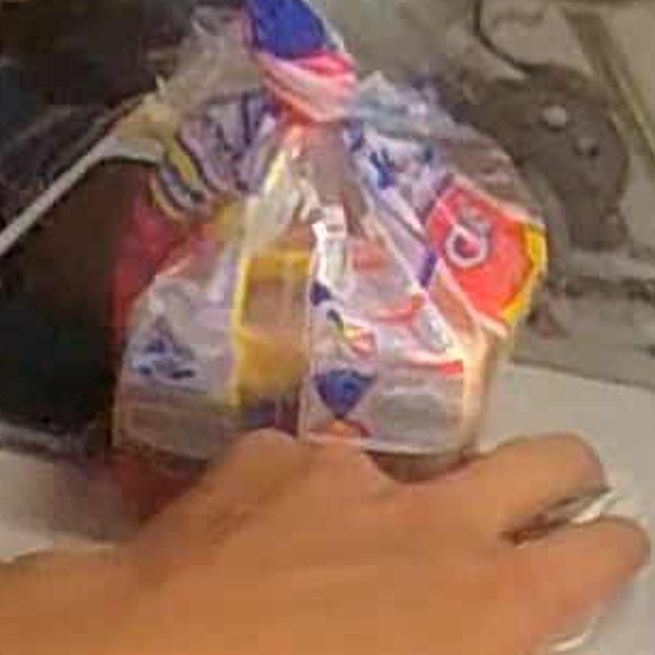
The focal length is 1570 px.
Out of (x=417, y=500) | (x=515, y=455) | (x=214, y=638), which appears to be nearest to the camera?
(x=214, y=638)

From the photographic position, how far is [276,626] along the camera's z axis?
1.089 ft

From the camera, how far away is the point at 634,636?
43.2 centimetres

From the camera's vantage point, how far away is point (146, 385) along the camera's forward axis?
17.25 inches

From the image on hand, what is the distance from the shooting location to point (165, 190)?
0.466 meters

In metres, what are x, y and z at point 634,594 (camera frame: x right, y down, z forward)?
(0.087, 0.076, 0.440)

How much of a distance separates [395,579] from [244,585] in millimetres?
36

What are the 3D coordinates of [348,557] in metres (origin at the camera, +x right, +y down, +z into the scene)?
(0.005, 0.052, 0.351)

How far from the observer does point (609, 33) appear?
1.680 feet

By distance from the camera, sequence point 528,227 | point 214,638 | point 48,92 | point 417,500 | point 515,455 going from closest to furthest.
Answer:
point 214,638 < point 417,500 < point 515,455 < point 528,227 < point 48,92

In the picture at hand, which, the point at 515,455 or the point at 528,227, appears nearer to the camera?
the point at 515,455

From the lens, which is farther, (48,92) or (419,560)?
(48,92)

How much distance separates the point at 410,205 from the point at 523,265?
37 millimetres

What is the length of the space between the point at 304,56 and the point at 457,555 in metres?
0.152

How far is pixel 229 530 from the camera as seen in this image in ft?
1.153

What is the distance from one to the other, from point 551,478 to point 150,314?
4.65 inches

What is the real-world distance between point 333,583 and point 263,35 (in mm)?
164

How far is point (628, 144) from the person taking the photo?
55.7 centimetres

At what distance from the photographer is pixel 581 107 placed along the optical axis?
0.547m

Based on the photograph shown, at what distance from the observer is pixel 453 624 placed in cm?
34.8

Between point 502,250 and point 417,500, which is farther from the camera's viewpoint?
point 502,250

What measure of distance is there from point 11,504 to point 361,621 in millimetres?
170

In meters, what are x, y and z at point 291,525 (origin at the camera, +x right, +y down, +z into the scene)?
(-0.008, 0.045, 0.352)
